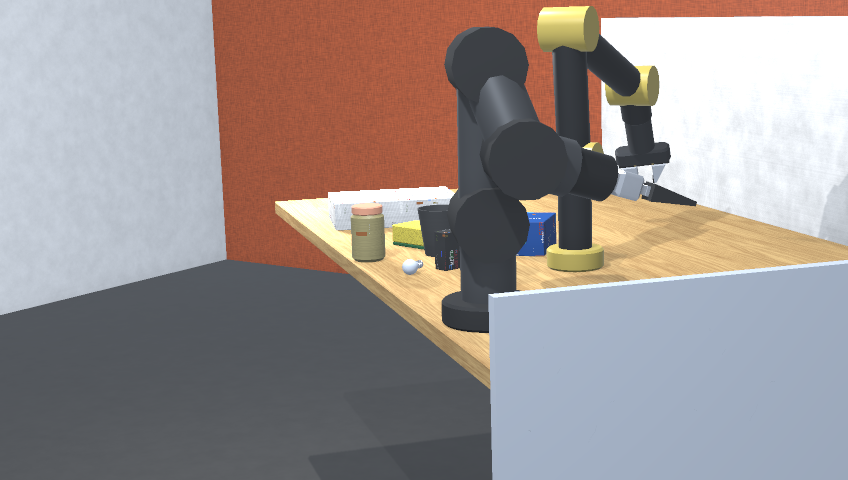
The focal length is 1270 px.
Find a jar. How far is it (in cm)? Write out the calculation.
Position in the image: (367, 232)
Edge pixels: (366, 203), (369, 261)
Apparent span = √((369 − 366)² + (261 − 203)²) = 58 px
True span ≈ 10.5 cm
Depth = focal length × true span / apparent span = 1270 × 10.5 / 58 = 229.9 cm
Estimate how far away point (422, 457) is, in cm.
337.8
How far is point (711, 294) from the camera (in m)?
1.610
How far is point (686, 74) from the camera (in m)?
2.838
